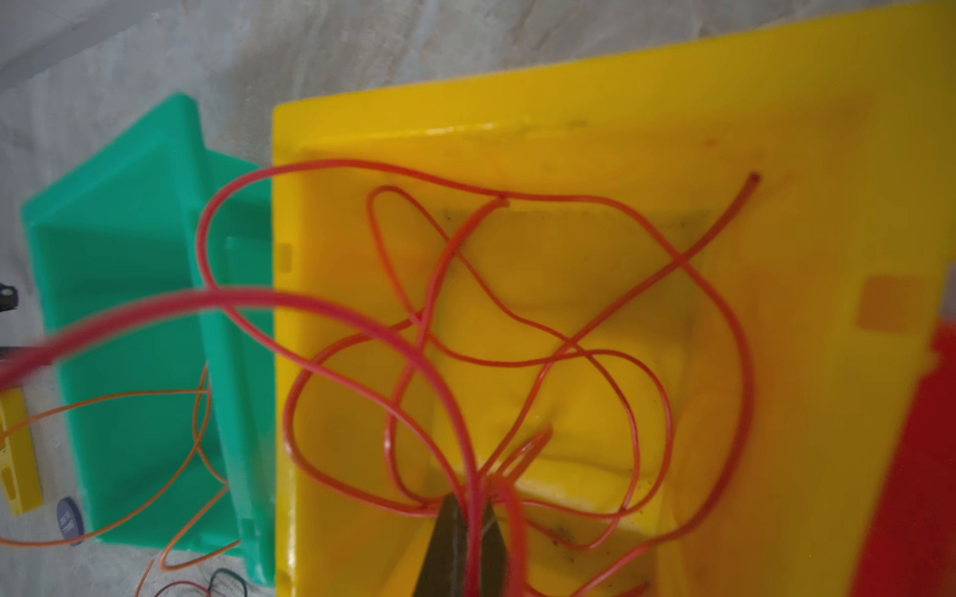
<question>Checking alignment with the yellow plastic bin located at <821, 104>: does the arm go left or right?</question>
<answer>right</answer>
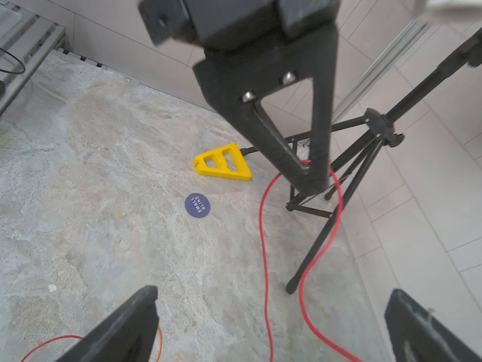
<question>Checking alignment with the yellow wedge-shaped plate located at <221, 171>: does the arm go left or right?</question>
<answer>left</answer>
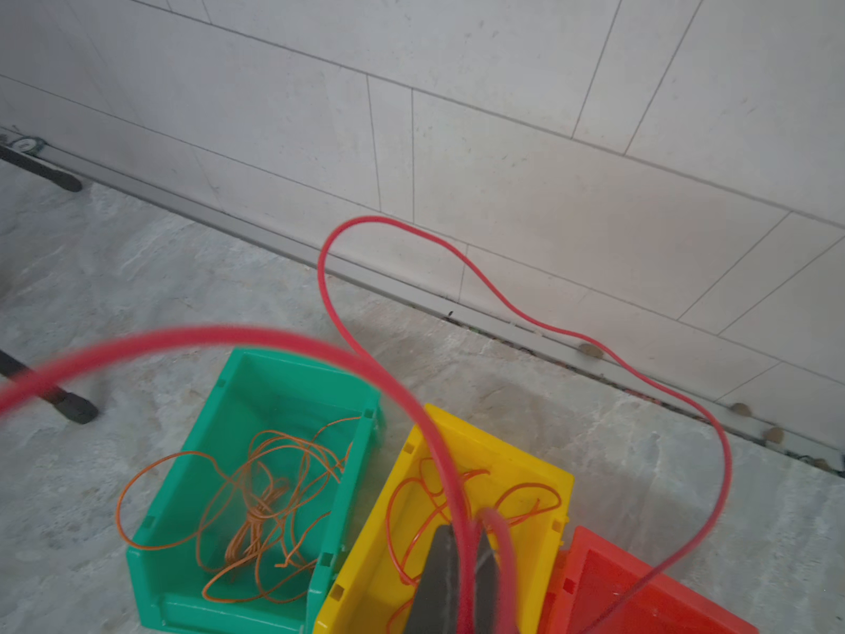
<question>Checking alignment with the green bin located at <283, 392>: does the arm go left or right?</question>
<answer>left</answer>
